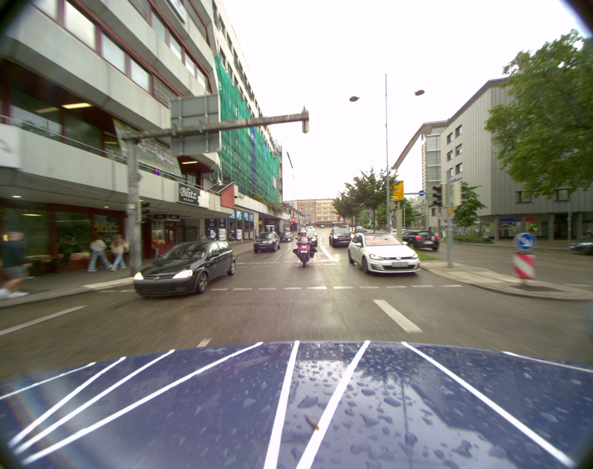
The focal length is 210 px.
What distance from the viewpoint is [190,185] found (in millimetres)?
12789

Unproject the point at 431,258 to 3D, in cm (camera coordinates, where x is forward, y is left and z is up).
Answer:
(995, -639, -104)

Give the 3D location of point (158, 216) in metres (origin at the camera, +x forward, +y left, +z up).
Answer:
(12.31, 8.25, 1.23)

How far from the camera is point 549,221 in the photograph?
26650mm

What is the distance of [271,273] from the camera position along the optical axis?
28.9 ft

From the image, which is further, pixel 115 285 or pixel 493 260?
pixel 493 260

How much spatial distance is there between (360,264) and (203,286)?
5.37 metres

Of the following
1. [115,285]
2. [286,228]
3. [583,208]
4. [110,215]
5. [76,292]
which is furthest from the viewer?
[286,228]

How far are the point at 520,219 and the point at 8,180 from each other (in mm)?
45965

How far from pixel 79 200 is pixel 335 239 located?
51.4ft

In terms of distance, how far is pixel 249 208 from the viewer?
2854 centimetres

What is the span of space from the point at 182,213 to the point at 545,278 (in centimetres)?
1602

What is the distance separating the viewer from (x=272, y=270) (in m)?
9.48

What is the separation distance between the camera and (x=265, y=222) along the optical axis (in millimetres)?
45147

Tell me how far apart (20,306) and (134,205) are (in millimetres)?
4135

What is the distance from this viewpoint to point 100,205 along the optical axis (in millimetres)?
8926

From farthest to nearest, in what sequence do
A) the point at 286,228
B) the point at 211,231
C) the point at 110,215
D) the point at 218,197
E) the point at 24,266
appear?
1. the point at 286,228
2. the point at 211,231
3. the point at 218,197
4. the point at 110,215
5. the point at 24,266

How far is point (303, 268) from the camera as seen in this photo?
9.38 meters

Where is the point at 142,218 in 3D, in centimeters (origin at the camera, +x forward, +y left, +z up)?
(816, 607, 71)

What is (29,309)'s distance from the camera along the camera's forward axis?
5.31 m

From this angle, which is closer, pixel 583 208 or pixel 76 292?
pixel 76 292

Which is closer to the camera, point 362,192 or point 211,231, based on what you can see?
point 362,192

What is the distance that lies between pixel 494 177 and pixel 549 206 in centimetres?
724
